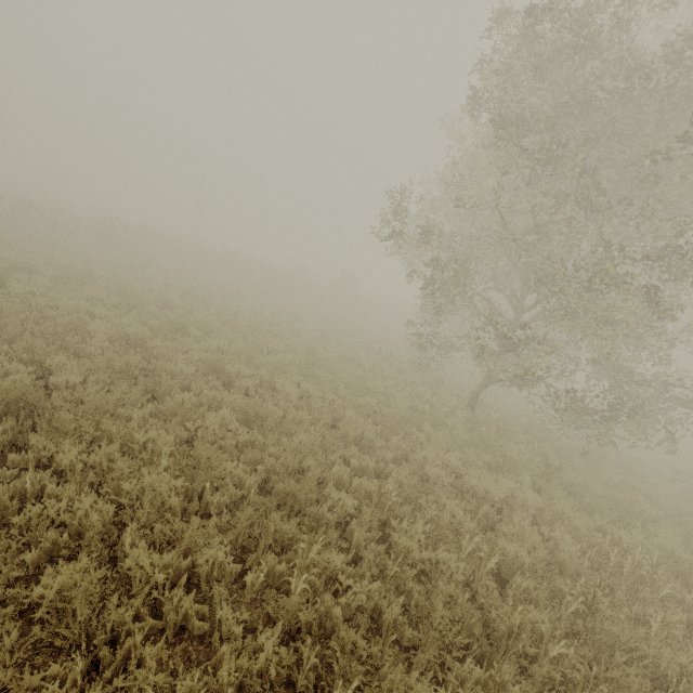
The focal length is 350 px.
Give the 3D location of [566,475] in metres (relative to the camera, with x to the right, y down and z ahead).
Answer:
(5.57, 3.27, 8.77)

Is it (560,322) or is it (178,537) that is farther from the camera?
(560,322)

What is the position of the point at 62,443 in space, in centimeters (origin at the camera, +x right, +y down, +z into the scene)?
(-392, 134, 478)

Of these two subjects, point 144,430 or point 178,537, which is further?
point 144,430

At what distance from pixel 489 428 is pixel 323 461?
5.91 meters

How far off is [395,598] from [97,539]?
339 centimetres

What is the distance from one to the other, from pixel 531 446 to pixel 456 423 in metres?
2.34

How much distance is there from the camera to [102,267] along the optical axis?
16.0 meters

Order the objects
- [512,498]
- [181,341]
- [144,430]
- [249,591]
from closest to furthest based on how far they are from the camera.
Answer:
1. [249,591]
2. [144,430]
3. [512,498]
4. [181,341]

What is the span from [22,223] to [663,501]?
3169 centimetres

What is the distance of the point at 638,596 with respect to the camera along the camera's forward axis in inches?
214

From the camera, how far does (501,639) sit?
3.99m

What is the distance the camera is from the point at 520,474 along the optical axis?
8.42m

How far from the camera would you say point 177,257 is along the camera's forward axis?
85.3 feet

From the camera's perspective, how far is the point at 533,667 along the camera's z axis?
12.3ft

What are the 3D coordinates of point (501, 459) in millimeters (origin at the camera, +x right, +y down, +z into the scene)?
(3997, 2911, 8914)

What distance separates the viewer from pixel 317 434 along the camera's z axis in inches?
280

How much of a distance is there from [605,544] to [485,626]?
320 cm

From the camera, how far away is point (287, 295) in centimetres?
2673

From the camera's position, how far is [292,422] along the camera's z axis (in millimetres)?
7219

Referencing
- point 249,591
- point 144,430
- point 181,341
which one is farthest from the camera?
point 181,341

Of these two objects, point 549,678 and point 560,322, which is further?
point 560,322
